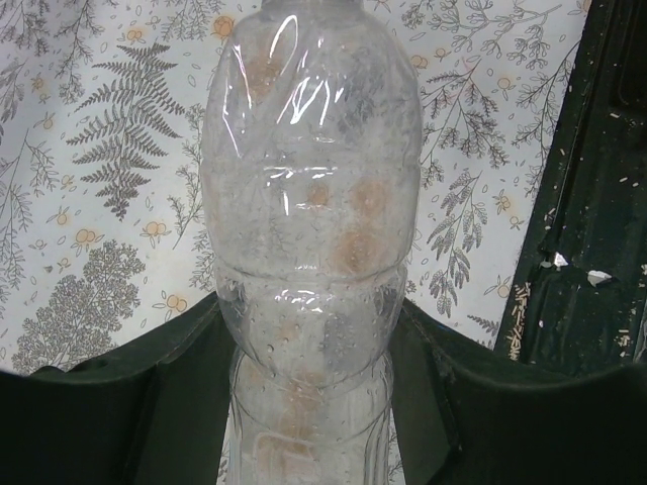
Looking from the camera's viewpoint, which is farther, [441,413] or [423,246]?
[423,246]

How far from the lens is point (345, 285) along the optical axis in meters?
0.09

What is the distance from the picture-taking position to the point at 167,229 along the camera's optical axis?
0.31 metres

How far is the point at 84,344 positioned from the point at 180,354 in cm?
26.9

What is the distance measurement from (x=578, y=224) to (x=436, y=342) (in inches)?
10.06

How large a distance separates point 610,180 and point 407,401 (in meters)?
0.28

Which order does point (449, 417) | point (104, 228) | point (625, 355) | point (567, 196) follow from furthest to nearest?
point (104, 228), point (567, 196), point (625, 355), point (449, 417)

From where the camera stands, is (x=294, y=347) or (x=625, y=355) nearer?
(x=294, y=347)

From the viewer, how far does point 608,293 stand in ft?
0.89

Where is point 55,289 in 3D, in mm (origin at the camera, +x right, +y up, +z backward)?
(-207, -34, -312)

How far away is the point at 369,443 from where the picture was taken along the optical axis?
0.10m

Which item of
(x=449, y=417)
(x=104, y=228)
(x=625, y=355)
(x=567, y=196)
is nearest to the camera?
(x=449, y=417)

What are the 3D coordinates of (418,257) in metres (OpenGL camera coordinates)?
(0.074, -0.008, -0.287)

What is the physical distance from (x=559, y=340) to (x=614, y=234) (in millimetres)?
85

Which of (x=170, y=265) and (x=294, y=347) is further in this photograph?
(x=170, y=265)

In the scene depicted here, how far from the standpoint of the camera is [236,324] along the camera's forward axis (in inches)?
3.82

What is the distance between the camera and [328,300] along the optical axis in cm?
8.4

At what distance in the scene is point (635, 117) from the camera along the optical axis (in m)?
0.29

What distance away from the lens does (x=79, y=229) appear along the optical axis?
0.32 meters

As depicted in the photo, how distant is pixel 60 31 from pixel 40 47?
0.02 metres

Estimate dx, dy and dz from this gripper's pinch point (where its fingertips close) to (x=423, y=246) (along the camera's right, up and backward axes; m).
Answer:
(0.079, 0.018, -0.138)

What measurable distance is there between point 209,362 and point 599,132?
0.33 meters

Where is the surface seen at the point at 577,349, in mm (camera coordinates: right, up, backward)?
(180, -71, -269)

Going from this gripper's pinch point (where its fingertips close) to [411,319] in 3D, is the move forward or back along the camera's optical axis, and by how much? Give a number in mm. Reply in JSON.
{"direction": "back", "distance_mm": 43}

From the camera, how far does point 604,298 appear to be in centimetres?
27.2

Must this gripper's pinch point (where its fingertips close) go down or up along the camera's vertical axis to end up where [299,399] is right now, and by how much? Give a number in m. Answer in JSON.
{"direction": "down", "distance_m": 0.018}

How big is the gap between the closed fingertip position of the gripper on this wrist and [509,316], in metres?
0.19
